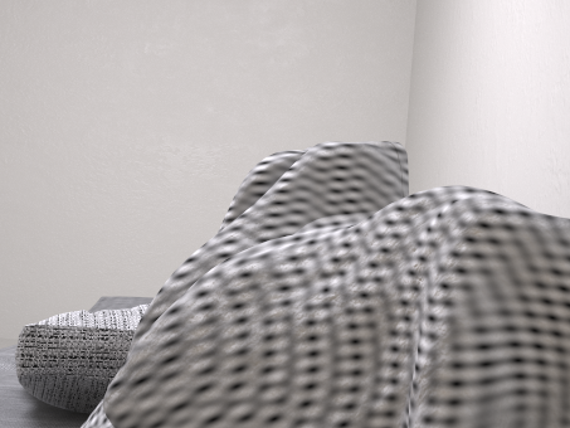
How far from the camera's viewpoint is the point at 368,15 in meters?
7.04

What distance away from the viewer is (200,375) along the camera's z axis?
0.86 metres

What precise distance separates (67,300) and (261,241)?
6247mm

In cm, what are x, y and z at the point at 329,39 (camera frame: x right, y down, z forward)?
(28, -110, 704)

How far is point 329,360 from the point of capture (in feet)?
2.69

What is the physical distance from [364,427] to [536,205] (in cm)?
138

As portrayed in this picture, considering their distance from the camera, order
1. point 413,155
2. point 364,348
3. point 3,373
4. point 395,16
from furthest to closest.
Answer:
point 395,16
point 413,155
point 3,373
point 364,348

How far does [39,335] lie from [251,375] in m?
0.73

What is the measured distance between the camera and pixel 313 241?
92 centimetres

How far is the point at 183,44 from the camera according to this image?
7.09m

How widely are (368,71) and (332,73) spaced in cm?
22

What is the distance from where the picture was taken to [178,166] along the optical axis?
278 inches

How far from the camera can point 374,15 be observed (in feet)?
23.1

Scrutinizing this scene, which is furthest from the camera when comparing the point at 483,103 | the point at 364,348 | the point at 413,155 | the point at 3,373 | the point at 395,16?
the point at 395,16

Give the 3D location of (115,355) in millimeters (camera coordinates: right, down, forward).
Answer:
(-227, 190, 1519)

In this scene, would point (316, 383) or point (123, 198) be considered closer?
point (316, 383)

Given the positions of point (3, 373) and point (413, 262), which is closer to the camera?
point (413, 262)

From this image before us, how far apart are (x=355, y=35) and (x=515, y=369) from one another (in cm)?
641

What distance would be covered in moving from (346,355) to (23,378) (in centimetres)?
81

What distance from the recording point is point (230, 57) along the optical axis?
707 cm

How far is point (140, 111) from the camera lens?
7.09m

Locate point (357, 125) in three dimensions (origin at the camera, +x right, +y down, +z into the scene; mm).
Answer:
(462, -560, 7018)

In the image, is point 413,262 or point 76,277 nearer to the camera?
point 413,262
